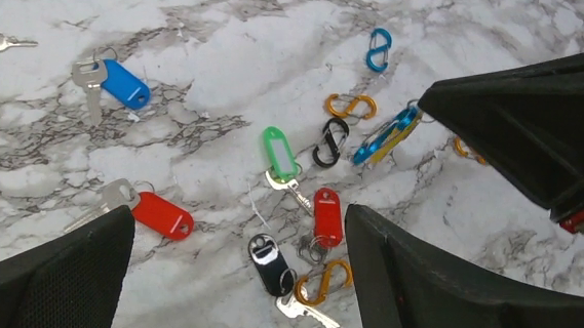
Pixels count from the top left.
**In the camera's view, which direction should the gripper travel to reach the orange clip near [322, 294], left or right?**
right

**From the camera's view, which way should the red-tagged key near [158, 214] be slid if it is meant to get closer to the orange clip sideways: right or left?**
right

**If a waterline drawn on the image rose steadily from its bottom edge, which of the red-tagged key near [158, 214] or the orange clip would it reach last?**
the red-tagged key

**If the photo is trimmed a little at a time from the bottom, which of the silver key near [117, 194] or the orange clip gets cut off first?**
the orange clip

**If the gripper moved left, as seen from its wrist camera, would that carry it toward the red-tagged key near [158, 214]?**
yes

